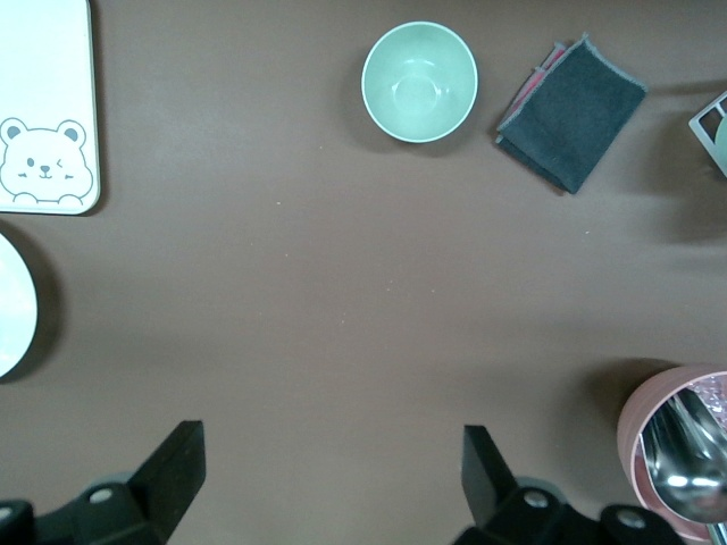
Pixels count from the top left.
Width of the bowl at pixel (x=420, y=68) greater than 20 cm? Answer yes or no. no
Estimate how far from the lens the bowl at pixel (x=420, y=68) is. In centimeters, please. Number only. 48.4
